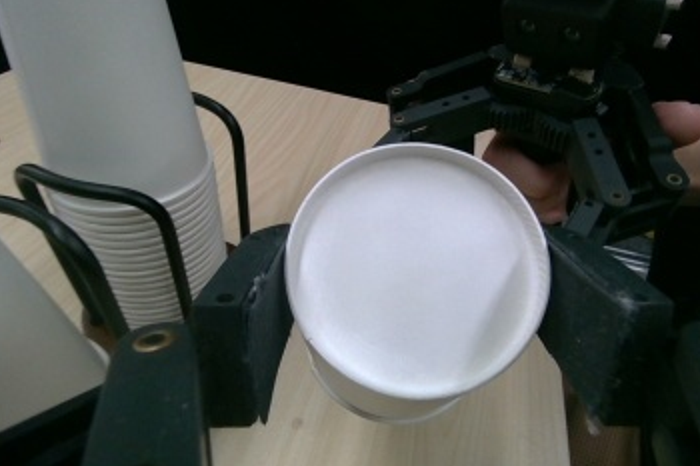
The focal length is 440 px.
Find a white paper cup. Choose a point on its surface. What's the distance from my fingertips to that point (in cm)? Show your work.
Where the fingertips would meet: at (407, 257), depth ~ 11.4 cm
White paper cup: at (419, 263), depth ~ 8.8 cm
Ahead = object depth - fingertip depth = 8.8 - 11.4 = -2.6 cm
Right of the fingertips ~ 0.0 cm
Down from the fingertips ~ 0.0 cm
Distance = sqrt(ahead**2 + right**2 + down**2) = sqrt((-2.6)**2 + 0.0**2 + 0.0**2) = 2.6 cm
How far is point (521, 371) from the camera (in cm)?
27.8
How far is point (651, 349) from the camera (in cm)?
6.9
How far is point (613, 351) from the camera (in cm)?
7.0
